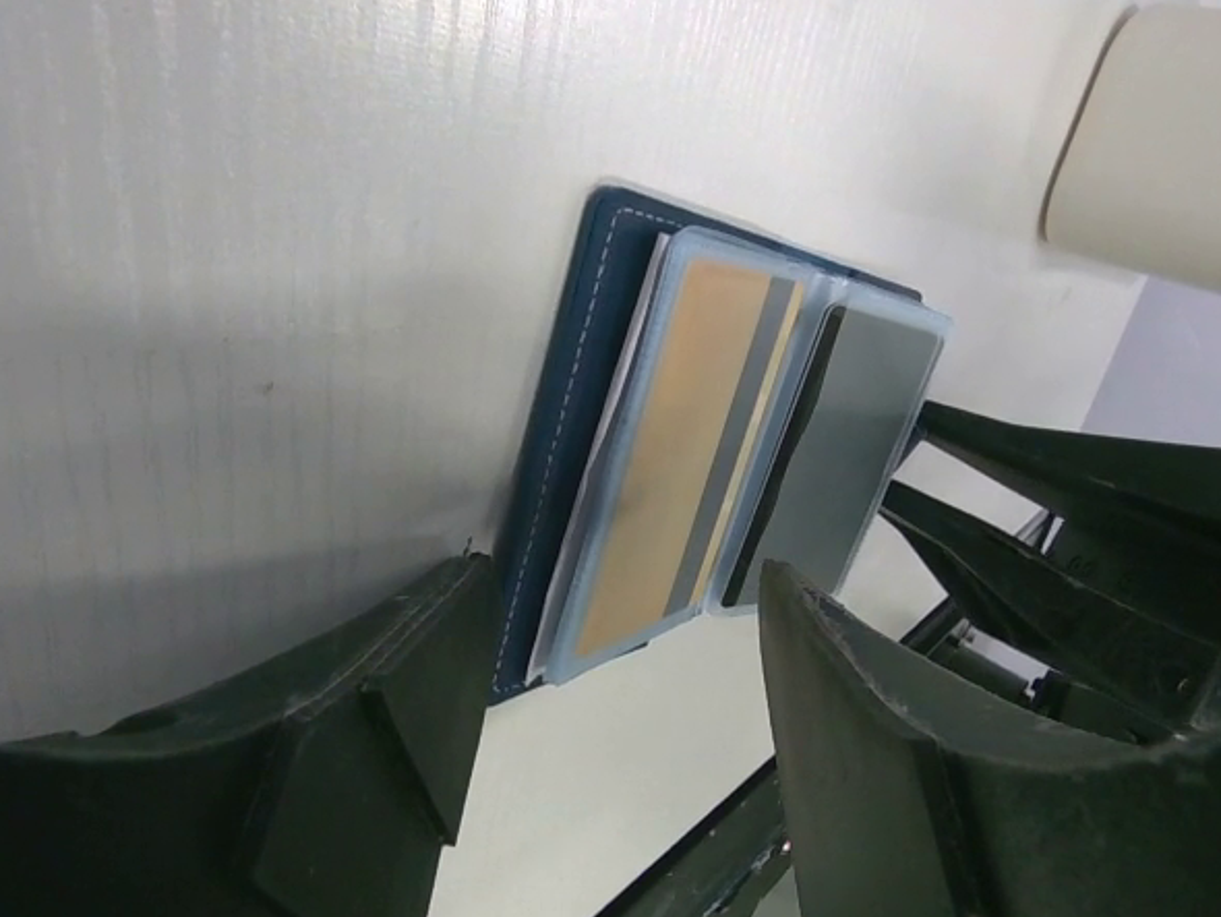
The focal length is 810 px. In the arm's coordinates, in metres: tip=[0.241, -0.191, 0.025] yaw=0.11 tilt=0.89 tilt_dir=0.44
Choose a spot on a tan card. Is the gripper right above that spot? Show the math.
Tan card: pixel (690, 441)
Going straight down, the gripper lands at: (554, 521)
Offset right in the picture ≈ 0.037 m
Offset up in the picture ≈ 0.002 m
Picture right, in the arm's axes = (cos(yaw), sin(yaw)) = (cos(0.11), sin(0.11)) = (0.994, 0.110)
Picture up, in the arm's axes = (-sin(yaw), cos(yaw)) = (-0.110, 0.994)
Move = offset right × picture right + offset up × picture up = 0.037 × (0.994, 0.110) + 0.002 × (-0.110, 0.994) = (0.037, 0.006) m
New position = tip + move = (0.241, -0.191) + (0.037, 0.006) = (0.278, -0.185) m
Length of the move = √(0.037² + 0.006²) = 0.037 m
Lined up (within 0.02 m)? 0.037 ≥ 0.02, so no
